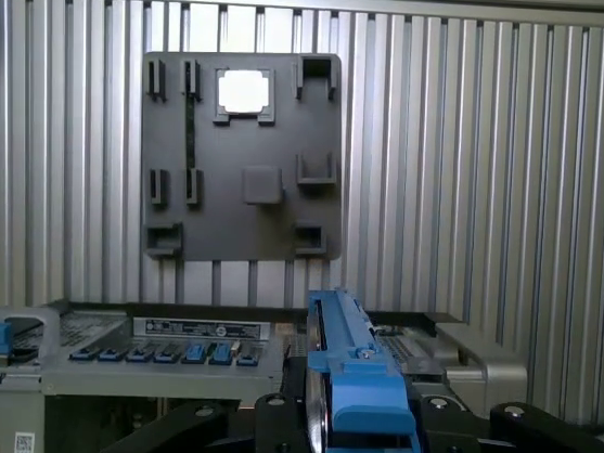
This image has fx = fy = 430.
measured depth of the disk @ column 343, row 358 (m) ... 0.124
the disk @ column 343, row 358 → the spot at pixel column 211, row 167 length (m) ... 0.356
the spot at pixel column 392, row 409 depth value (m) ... 0.101
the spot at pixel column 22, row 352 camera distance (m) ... 0.315
